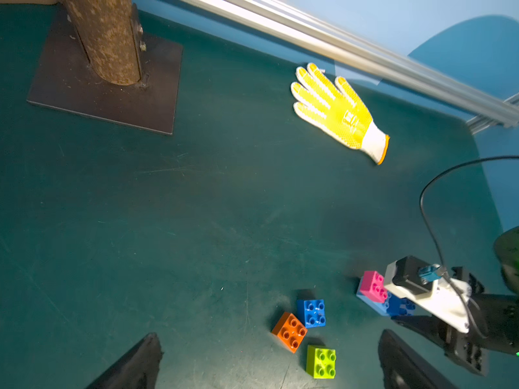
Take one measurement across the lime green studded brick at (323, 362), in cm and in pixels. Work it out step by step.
True span ~ 3.6 cm
Edge pixels: (307, 361), (334, 363)
Span in pixels = sqrt((334 - 307)**2 + (363 - 361)**2) = 27 px
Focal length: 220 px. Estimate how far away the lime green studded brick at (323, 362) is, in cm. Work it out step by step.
Distance = focal length * true span / span in pixels = 220 * 3.6 / 27 = 29.3 cm
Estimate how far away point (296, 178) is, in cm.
34.7
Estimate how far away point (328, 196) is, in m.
0.363
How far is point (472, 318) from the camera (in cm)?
23.5
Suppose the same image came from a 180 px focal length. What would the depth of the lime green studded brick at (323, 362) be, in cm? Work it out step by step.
Distance = focal length * true span / span in pixels = 180 * 3.6 / 27 = 24.0 cm
